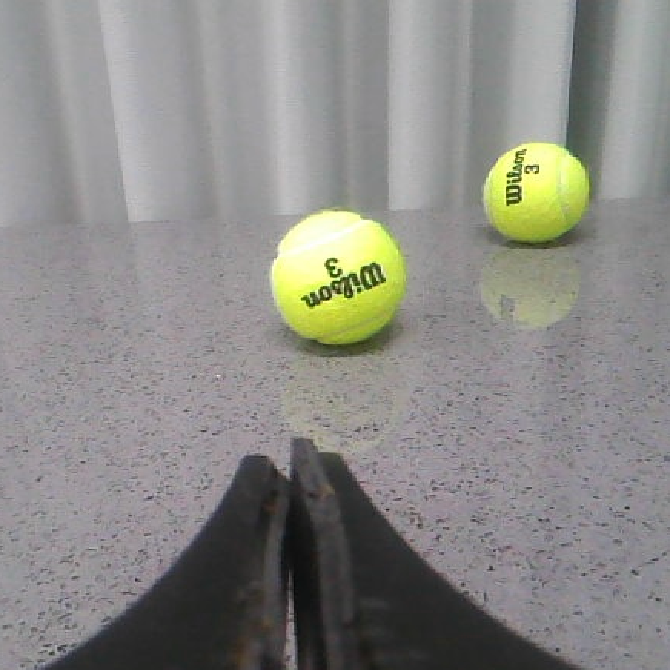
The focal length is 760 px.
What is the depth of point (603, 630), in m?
0.205
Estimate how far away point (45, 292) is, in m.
0.502
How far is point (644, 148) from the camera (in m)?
0.619
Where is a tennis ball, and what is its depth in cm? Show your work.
Pixel: (338, 268)
Edge pixels: (271, 277), (404, 277)
Size in pixels = 404 − 271 = 133 px
Actual size ≈ 6.6 cm
Depth = focal length × actual size ÷ size in pixels = 760 × 6.6 ÷ 133 = 37.7 cm
